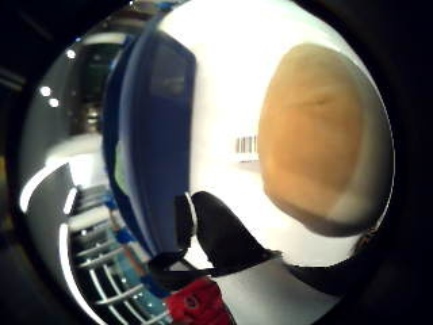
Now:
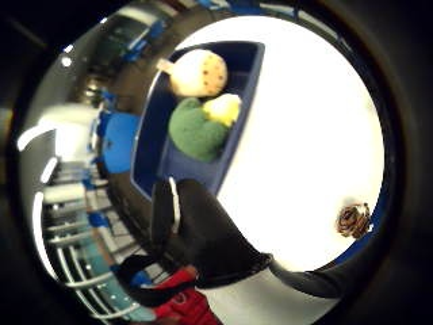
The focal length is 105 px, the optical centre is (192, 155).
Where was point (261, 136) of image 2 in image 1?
[230, 152]
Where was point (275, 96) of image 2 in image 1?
[240, 77]
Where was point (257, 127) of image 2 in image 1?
[221, 140]
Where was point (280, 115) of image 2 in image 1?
[257, 108]
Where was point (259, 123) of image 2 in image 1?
[222, 133]
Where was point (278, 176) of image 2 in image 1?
[266, 210]
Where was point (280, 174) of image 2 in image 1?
[270, 206]
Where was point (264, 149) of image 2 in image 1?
[238, 173]
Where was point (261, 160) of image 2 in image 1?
[236, 189]
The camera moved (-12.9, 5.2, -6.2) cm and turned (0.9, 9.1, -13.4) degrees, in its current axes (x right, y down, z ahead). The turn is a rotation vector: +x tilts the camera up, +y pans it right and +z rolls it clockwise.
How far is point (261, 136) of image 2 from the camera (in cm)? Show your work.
In image 1: (230, 152)
Lens distortion: too large to triangulate
Depth by eye ≈ 21.0 cm
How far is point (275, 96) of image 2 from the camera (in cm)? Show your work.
In image 1: (240, 77)
Lens distortion: too large to triangulate
Depth by eye ≈ 18.7 cm
